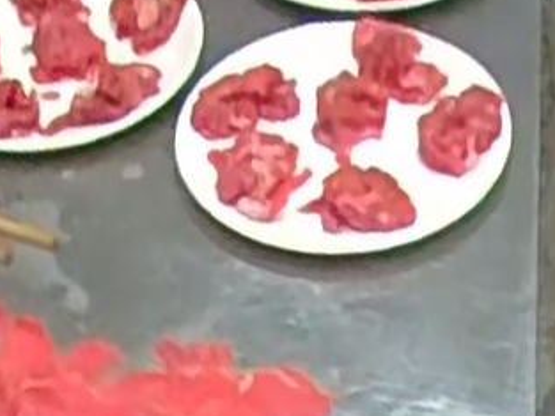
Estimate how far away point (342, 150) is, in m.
0.70
